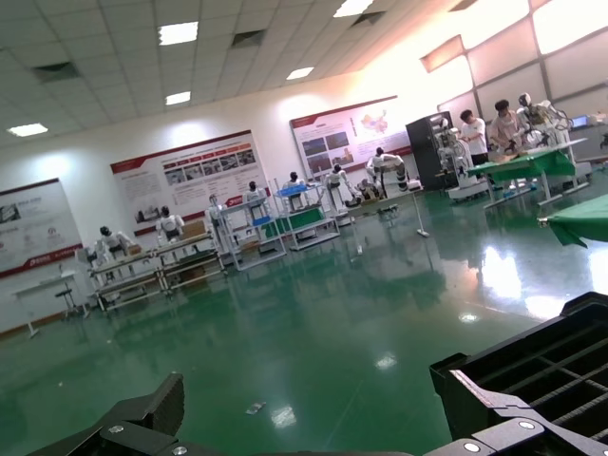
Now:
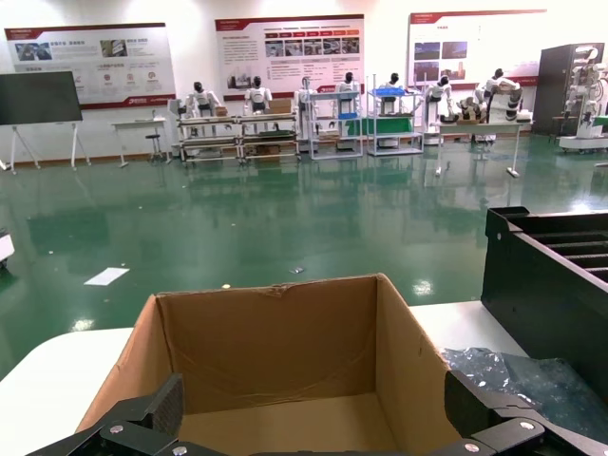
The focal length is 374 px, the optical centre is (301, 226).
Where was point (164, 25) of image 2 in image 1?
[58, 180]
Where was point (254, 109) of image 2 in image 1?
[168, 238]
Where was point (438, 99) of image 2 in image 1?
[337, 184]
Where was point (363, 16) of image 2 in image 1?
[250, 131]
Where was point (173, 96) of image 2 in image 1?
[79, 245]
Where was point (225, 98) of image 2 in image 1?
[136, 233]
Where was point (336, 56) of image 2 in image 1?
[236, 169]
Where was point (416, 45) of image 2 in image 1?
[304, 143]
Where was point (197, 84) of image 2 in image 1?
[103, 228]
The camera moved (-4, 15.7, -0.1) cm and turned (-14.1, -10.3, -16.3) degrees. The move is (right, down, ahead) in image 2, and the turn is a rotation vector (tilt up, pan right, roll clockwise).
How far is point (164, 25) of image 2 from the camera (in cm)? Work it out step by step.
In image 1: (58, 180)
Lens distortion: small
Corrected for the turn = (58, 180) rotated by (14.1, 10.3, 16.3) degrees = (163, 33)
Parallax in y = 33 − 25 = 8 px, too small to triangulate
Depth ≈ 599.5 cm
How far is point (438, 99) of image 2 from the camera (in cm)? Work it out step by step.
In image 1: (337, 184)
Lens distortion: small
Corrected for the turn = (337, 184) rotated by (14.1, 10.3, 16.3) degrees = (436, 107)
Parallax in y = 107 − 99 = 8 px, too small to triangulate
Depth ≈ 589.7 cm
